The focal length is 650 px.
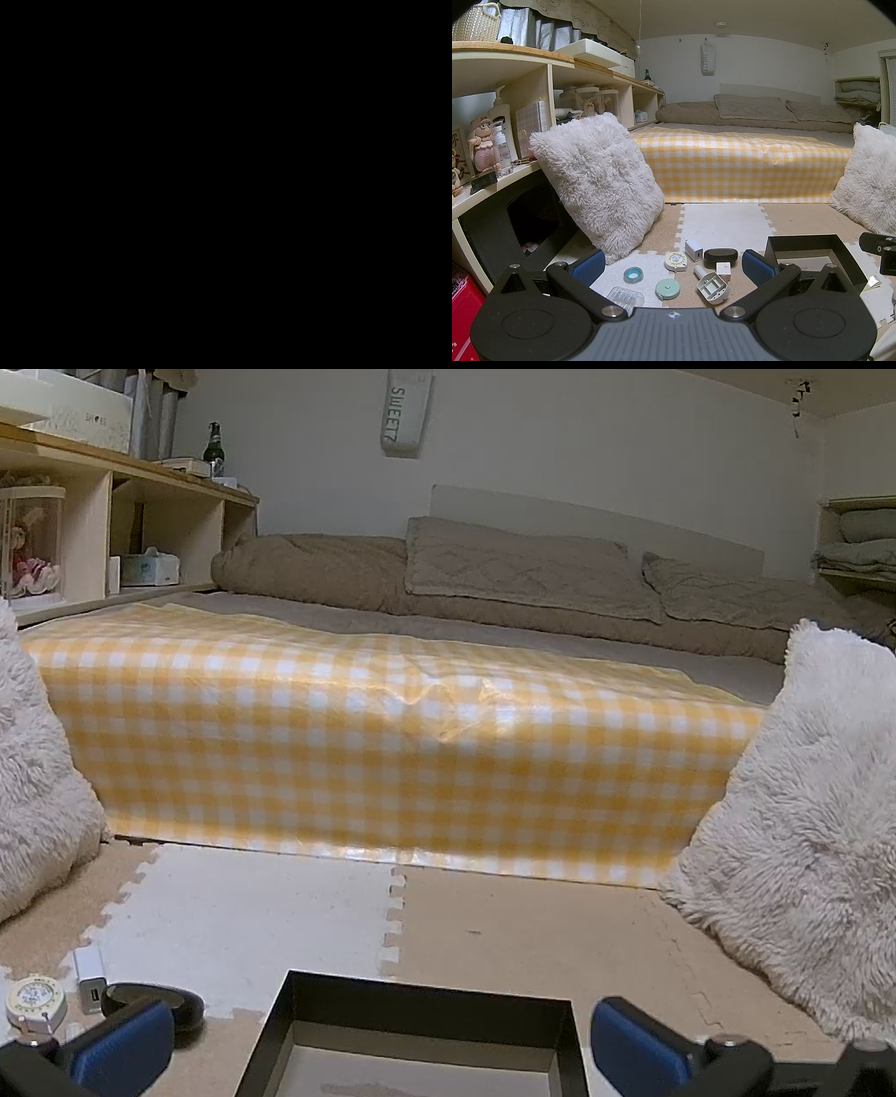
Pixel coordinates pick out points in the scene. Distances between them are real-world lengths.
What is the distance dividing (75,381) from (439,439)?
1321 millimetres

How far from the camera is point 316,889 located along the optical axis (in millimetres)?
659

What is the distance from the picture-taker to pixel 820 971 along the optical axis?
0.502m

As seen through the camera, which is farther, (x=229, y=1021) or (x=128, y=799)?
(x=128, y=799)

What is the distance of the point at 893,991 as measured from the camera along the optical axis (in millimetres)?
447

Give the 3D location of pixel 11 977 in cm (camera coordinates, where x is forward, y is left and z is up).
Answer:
(43.4, 37.2, -19.7)

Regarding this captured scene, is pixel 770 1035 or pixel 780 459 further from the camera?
pixel 780 459

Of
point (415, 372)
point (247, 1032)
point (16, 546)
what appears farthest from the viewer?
point (415, 372)

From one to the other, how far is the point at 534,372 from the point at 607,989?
78.82 inches

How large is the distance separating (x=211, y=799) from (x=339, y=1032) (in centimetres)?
38.2

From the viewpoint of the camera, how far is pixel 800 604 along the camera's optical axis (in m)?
1.903

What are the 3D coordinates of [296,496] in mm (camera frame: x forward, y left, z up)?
(1982, 472, 785)

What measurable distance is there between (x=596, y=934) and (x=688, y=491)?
6.164 feet

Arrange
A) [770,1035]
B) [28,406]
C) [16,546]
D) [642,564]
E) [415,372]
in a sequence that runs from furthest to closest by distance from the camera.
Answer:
[642,564]
[415,372]
[16,546]
[28,406]
[770,1035]

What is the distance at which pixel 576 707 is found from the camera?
68.5 cm

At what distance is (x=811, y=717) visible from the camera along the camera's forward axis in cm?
59.5

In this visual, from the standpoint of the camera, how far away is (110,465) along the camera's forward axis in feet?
3.253

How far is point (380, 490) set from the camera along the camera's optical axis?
6.560 feet

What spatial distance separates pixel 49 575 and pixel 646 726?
0.980 m

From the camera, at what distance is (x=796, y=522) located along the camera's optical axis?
2039mm

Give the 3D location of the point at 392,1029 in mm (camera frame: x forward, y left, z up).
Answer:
(417, 37, -205)

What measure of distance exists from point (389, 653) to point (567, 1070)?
1.748ft
